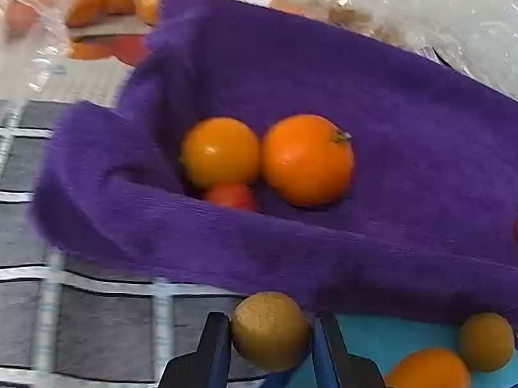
To pick up the small yellow-green fruit, how wide is it across?
Answer:
2.5 cm.
what depth is the small yellow-green fruit at
Answer:
11.2 cm.
